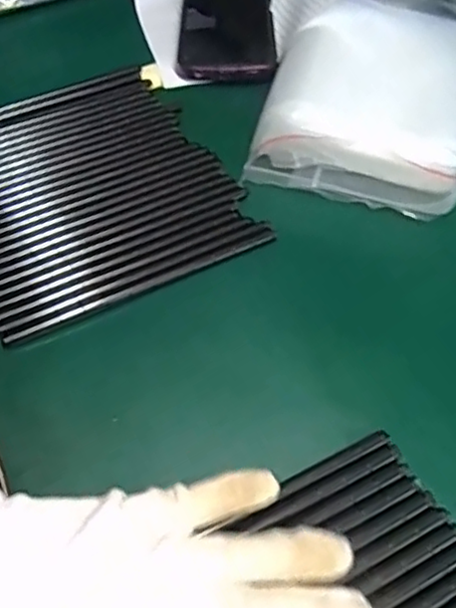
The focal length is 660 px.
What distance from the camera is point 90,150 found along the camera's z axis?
17.26 inches

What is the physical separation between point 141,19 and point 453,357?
1.255ft

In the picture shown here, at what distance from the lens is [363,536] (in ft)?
1.012

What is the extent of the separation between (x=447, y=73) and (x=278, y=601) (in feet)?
1.216

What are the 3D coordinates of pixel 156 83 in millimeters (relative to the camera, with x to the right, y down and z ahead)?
(-56, -177, 508)

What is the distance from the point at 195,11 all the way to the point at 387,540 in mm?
831

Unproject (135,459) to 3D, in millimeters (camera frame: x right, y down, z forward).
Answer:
(-51, 83, 368)

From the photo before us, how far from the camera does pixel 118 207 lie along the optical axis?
41.5 cm

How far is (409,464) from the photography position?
331mm

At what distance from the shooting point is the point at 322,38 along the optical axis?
19.22 inches

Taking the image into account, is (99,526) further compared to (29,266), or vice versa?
(29,266)

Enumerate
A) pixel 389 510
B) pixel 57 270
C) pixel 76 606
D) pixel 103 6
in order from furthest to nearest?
1. pixel 103 6
2. pixel 57 270
3. pixel 389 510
4. pixel 76 606

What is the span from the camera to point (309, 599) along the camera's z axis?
278 mm

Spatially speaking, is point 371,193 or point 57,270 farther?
point 371,193

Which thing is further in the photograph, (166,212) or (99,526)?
(166,212)

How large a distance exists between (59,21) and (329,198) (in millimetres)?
363

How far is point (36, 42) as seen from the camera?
0.627 m

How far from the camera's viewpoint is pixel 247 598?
10.86 inches

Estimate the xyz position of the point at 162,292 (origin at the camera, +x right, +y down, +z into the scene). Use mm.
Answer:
(-38, -8, 386)

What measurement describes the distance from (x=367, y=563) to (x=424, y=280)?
0.563 feet

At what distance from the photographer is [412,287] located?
0.404m

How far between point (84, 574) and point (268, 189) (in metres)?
0.260

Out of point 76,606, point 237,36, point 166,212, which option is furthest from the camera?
point 237,36
